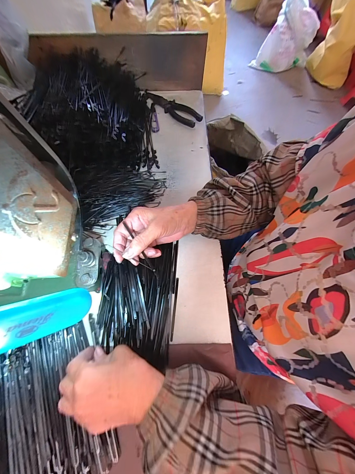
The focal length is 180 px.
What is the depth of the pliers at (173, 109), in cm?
46.7
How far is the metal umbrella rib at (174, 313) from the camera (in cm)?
30.5
